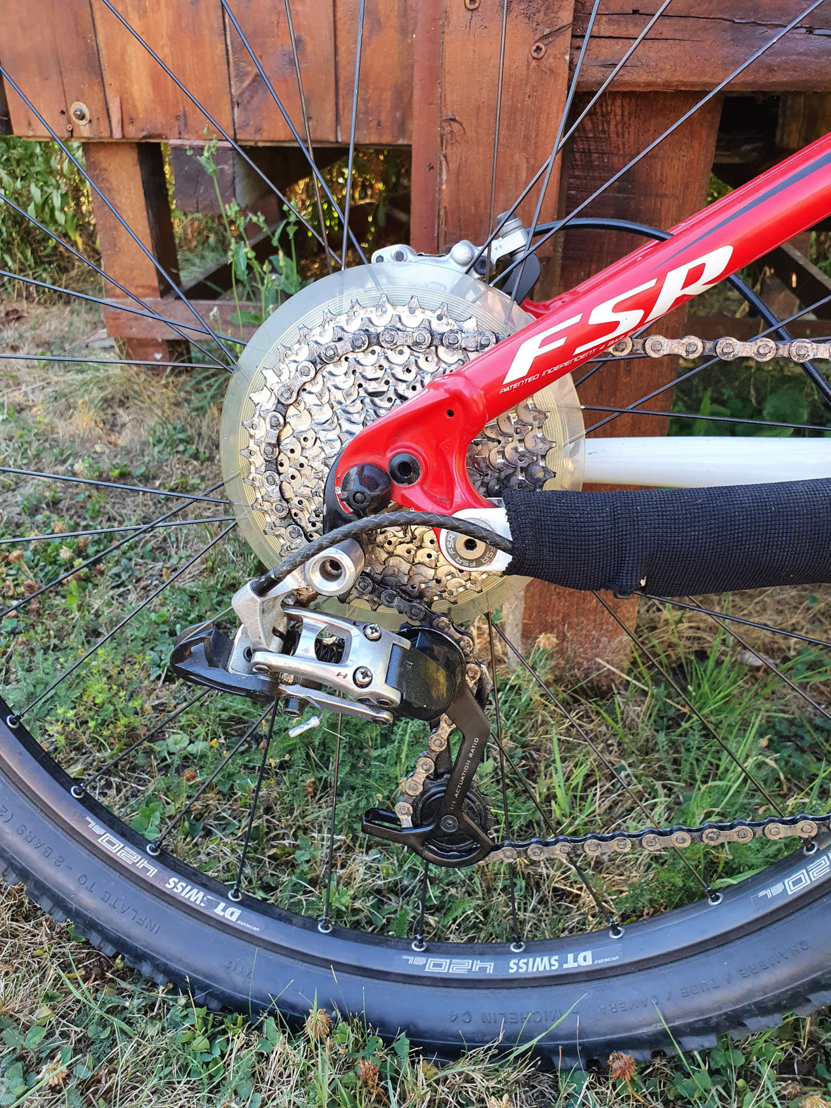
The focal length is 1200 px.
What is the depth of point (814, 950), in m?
0.545
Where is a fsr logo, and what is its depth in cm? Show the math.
Pixel: (628, 315)
Endpoints: (506, 375), (730, 255)
Apparent size = √((730 - 506)² + (375 - 255)²) = 254 px
True size ≈ 10.7 cm
Depth = focal length · true size / apparent size = 1200 · 10.7 / 254 = 50.6 cm
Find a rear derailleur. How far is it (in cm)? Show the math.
Pixel: (361, 690)
Endpoints: (242, 588), (494, 845)
Apparent size = √((494 - 242)² + (845 - 588)²) = 360 px
True size ≈ 15.9 cm
Depth = focal length · true size / apparent size = 1200 · 15.9 / 360 = 53.0 cm
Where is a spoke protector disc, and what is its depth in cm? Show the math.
Pixel: (357, 387)
Endpoints: (230, 380), (579, 463)
Apparent size = √((579 - 230)² + (463 - 380)²) = 359 px
True size ≈ 16.3 cm
Depth = focal length · true size / apparent size = 1200 · 16.3 / 359 = 54.5 cm
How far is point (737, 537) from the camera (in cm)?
48.3
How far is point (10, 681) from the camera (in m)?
0.735
